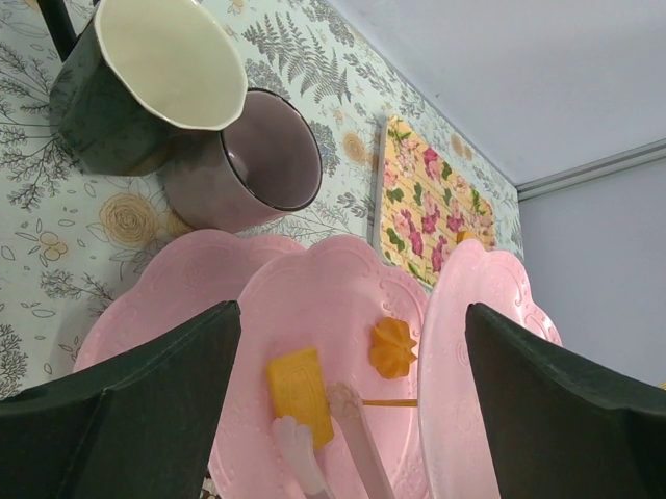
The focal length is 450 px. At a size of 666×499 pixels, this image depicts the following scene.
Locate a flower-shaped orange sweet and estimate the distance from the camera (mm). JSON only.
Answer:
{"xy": [392, 346], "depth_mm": 299}

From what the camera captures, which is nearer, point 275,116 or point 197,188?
point 197,188

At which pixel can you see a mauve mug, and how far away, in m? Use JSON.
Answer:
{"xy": [261, 160], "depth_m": 0.371}

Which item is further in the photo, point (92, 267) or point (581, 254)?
point (581, 254)

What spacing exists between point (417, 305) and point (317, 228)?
15.9 cm

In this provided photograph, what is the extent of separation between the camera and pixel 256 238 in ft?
1.200

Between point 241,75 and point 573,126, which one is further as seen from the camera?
point 573,126

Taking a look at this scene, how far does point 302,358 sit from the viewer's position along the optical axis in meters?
0.250

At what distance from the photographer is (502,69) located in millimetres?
662

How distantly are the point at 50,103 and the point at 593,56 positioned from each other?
2.225ft

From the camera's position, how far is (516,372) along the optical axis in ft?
0.329

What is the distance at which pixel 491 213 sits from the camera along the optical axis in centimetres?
75.0

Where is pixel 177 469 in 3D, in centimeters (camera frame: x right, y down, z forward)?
(-3.4, 4.9, 10.0)

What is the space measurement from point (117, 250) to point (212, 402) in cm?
21.8

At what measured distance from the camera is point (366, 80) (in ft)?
1.927

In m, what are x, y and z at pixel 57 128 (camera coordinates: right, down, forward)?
(-0.175, -0.077, 0.295)

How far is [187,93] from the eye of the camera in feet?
0.939

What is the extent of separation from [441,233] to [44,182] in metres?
0.479

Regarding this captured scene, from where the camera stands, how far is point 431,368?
0.164 m

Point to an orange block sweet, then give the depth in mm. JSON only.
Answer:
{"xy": [298, 384], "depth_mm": 246}
